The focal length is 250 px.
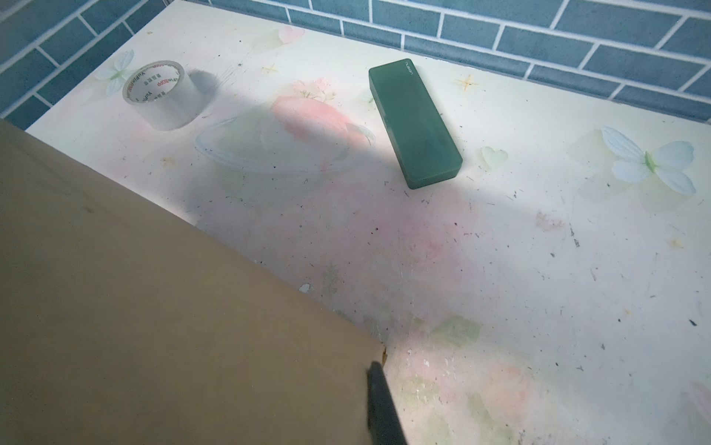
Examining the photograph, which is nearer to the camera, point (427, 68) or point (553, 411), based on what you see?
point (553, 411)

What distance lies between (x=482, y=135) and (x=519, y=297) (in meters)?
0.211

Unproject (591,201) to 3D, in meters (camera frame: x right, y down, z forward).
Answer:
(0.279, -0.036, 0.304)

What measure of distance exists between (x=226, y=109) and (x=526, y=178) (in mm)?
457

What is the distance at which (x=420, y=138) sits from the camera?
1.076ft

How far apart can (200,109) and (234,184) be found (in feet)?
0.545

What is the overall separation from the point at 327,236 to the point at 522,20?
0.402 metres

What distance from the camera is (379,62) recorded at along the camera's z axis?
0.426m

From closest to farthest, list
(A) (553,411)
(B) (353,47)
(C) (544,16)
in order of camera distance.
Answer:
(A) (553,411)
(C) (544,16)
(B) (353,47)

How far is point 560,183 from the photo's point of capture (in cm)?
31.7

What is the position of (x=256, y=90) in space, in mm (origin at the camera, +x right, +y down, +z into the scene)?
(-176, -223, 420)

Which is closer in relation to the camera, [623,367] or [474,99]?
[623,367]

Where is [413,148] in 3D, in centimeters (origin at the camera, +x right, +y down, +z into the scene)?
(6.7, -10.2, 32.3)

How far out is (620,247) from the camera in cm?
28.2

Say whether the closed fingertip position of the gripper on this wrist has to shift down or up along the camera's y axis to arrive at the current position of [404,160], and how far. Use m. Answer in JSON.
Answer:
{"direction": "up", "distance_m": 0.136}

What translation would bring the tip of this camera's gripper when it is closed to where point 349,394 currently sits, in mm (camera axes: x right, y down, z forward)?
(-4, 13, 11)

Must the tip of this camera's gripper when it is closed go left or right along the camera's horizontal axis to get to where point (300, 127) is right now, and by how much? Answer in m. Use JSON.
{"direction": "left", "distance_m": 0.092}

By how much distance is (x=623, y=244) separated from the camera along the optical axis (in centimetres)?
28.2

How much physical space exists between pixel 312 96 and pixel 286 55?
116mm

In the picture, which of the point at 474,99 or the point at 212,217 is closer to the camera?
the point at 212,217

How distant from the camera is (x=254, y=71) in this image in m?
0.440

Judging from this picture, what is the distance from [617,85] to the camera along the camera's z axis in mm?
372

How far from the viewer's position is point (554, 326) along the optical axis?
10.04 inches

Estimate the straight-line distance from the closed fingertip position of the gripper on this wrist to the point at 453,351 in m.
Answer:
0.193

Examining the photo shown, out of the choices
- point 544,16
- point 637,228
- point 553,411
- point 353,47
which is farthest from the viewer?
point 353,47

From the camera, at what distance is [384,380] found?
0.082 metres

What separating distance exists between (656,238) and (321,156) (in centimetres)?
41.1
